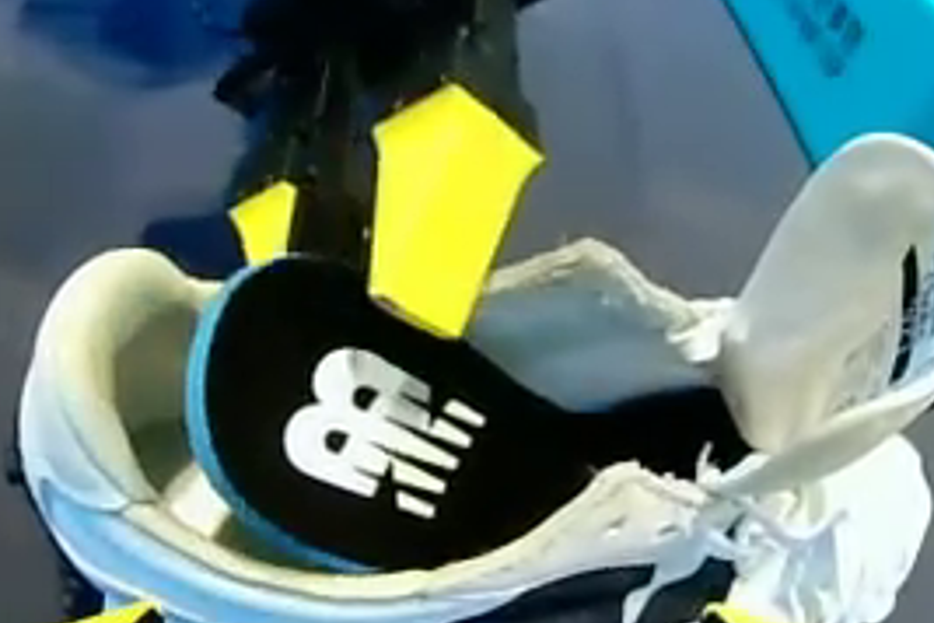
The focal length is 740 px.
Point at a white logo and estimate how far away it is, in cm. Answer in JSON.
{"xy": [372, 432], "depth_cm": 13.7}
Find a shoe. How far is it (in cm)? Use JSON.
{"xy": [753, 477], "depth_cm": 13.1}
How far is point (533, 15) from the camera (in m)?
0.440
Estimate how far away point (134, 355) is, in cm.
13.7
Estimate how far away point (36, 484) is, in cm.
13.1
